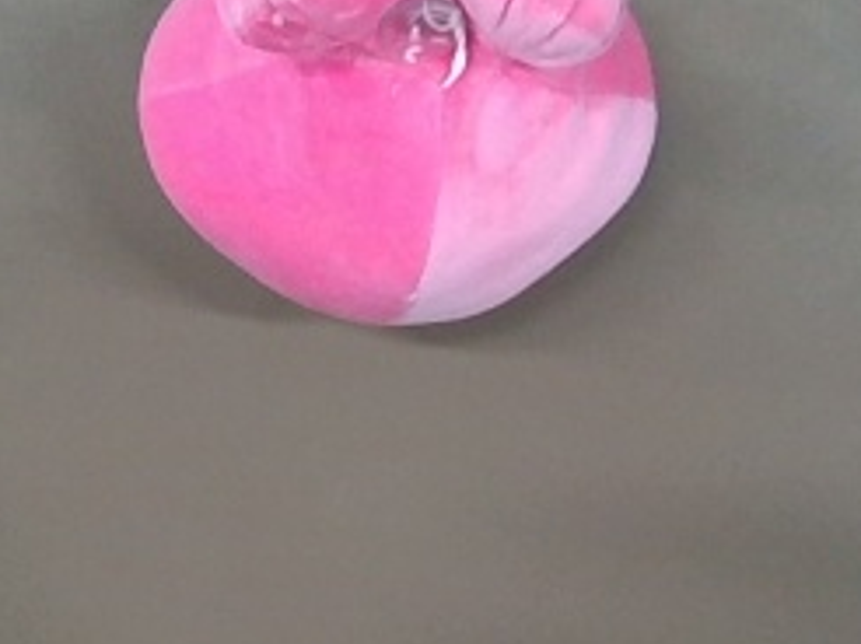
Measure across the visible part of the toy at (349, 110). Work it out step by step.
Physical size ≈ 18.1 cm
Edge pixels: (138, 110), (656, 110)
Size in pixels = 656 - 138 = 518 px
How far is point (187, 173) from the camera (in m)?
0.478
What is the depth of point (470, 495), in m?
0.600
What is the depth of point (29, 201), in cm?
57.5
